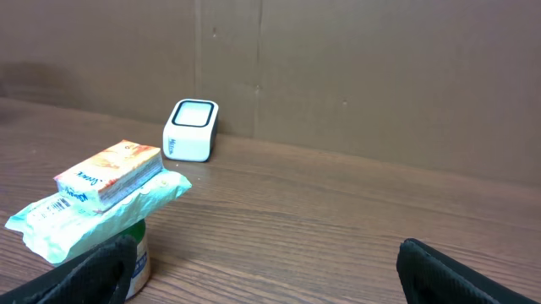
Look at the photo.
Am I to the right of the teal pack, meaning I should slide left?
Yep

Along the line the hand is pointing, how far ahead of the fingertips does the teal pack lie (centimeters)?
8.9

